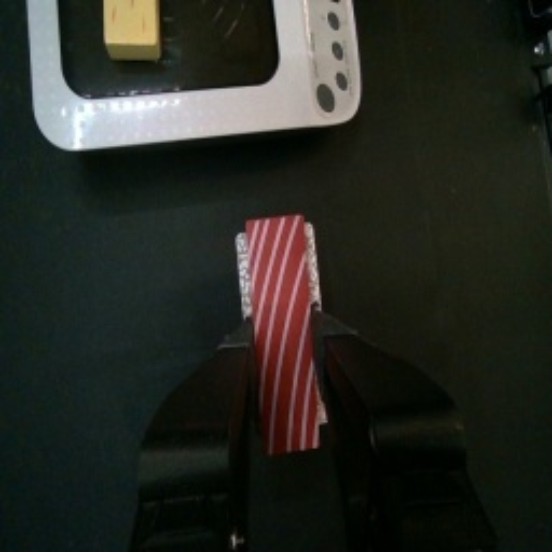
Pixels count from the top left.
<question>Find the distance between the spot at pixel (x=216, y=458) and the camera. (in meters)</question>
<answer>0.070</answer>
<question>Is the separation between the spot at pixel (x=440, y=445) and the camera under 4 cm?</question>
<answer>No</answer>
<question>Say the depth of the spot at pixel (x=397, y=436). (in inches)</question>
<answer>2.8</answer>
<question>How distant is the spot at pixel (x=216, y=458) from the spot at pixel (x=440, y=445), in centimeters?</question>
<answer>4.7</answer>
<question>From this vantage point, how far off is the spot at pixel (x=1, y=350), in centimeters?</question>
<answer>14.6</answer>
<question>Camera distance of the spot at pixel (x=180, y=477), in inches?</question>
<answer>2.7</answer>
